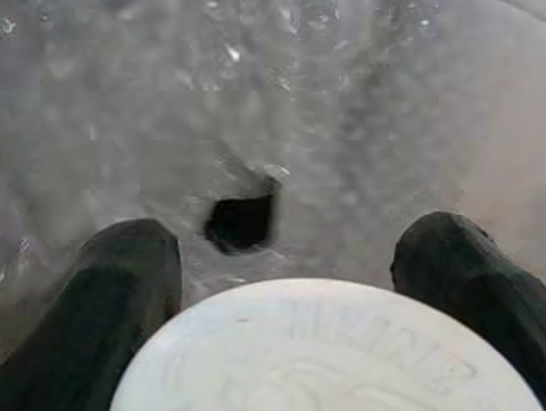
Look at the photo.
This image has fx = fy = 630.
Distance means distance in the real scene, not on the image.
Question: How far do you reckon point 280,332 is from point 156,389?
Answer: 14 mm

Question: Checking: how far is point 517,361 from point 455,341?
Answer: 7 mm

Question: Is the camera closer to point 413,266 than to point 539,374? Write 1 for yes and 0 for no.
Answer: 0

Question: depth of point 280,332
Answer: 66 mm

